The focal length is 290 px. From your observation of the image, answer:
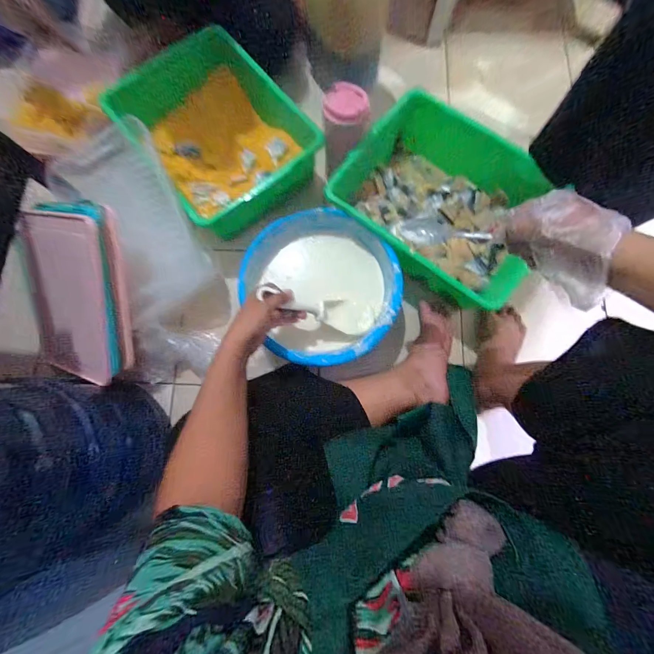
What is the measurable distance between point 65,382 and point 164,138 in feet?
1.867

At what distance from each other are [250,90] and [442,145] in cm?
46.1

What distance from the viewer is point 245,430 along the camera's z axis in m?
0.381

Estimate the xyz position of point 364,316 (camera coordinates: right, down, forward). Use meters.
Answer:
(0.071, -0.019, 0.541)

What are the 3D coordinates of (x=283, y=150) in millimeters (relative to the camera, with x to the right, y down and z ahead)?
(-99, -398, 647)

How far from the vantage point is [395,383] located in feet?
1.763

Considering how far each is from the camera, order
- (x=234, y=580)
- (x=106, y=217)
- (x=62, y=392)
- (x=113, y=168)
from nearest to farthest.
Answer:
1. (x=234, y=580)
2. (x=62, y=392)
3. (x=106, y=217)
4. (x=113, y=168)

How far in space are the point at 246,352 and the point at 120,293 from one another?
0.268 m

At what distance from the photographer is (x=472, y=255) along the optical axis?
23.68 inches

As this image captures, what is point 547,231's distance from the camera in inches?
10.74

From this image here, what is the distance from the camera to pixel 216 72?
2.162ft

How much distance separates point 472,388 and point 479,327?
0.129 metres

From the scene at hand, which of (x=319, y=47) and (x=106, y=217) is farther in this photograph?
(x=319, y=47)

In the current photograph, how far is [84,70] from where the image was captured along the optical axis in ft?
2.368

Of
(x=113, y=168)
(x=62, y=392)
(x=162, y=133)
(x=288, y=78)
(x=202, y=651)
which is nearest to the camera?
(x=202, y=651)

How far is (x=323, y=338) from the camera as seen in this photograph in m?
0.556

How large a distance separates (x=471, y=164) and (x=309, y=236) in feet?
1.271

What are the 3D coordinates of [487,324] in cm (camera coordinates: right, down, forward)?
(33.0, -0.6, 58.8)

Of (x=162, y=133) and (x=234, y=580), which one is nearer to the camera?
(x=234, y=580)

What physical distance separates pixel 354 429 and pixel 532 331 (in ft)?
1.328

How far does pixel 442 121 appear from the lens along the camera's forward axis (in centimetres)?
60.5

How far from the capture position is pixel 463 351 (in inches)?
23.46

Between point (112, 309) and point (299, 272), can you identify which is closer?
point (112, 309)
